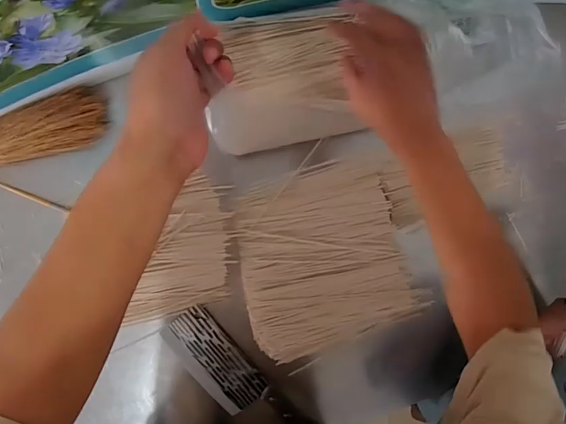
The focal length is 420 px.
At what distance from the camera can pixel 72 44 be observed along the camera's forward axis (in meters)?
0.46

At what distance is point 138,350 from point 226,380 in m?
0.17

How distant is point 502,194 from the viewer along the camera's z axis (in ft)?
2.40

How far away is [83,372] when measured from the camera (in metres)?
0.27

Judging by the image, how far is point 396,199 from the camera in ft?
2.23

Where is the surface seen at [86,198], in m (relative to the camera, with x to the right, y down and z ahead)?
(-0.129, -0.011, 0.258)

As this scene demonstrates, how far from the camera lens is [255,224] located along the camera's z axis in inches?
25.76

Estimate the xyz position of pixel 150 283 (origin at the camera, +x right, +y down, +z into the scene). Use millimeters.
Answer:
(-213, 114, 650)

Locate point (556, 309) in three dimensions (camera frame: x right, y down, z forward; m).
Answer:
(0.469, 0.148, 0.591)

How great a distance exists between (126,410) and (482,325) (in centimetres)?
61.5

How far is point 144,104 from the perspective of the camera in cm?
26.2

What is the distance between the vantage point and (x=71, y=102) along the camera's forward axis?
0.57 metres

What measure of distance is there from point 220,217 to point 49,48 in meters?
0.36

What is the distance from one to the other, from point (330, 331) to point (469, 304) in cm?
31.1

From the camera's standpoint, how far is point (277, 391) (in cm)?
65.3

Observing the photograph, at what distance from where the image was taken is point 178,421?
2.317 feet
